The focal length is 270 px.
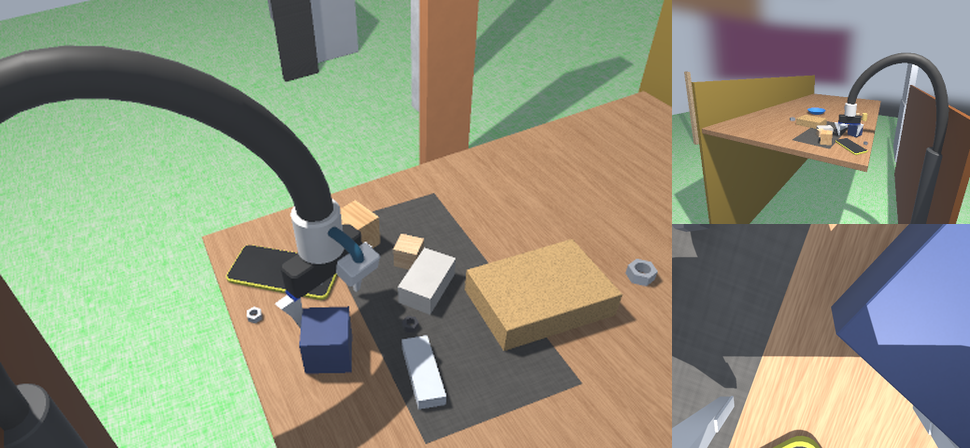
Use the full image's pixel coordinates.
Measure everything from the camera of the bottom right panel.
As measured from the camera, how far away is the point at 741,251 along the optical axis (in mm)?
128

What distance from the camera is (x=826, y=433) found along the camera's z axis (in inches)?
5.98

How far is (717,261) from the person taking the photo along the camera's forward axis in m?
0.129

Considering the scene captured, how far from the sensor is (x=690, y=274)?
0.131 meters

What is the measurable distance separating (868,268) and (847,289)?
1.5cm

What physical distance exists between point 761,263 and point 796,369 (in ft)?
0.187

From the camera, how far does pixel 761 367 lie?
14.3 centimetres

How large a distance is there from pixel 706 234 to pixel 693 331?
48mm

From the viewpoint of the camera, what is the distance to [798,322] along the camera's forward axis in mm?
136

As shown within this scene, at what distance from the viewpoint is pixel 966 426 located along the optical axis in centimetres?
8.4

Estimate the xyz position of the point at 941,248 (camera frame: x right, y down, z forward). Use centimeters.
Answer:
(3.2, -2.3, 7.1)

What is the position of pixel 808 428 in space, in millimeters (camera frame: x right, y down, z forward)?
(-7, 52, 151)

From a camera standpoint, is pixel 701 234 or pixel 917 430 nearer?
pixel 701 234

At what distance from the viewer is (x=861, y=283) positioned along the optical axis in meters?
0.111

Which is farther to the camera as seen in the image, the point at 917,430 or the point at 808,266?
the point at 917,430

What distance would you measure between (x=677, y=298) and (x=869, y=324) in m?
0.104

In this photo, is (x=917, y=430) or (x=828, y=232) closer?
(x=828, y=232)

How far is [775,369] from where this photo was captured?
14.3 centimetres

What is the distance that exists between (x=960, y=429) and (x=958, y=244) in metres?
0.056

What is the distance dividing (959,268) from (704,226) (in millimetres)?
106

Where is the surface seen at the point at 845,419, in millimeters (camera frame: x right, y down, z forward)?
(14, 46, 150)
